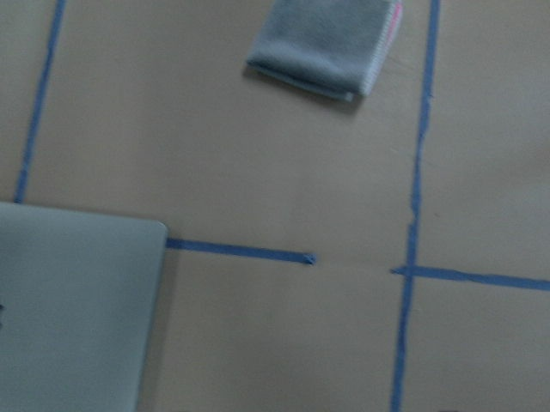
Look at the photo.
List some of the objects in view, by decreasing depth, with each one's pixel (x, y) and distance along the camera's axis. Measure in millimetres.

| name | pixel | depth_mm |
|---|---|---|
| gray folded cloth | [337, 49] | 396 |
| blue tape strip | [416, 195] | 394 |
| blue tape strip | [308, 258] | 385 |
| blue tape strip | [428, 272] | 383 |
| silver laptop | [78, 290] | 383 |

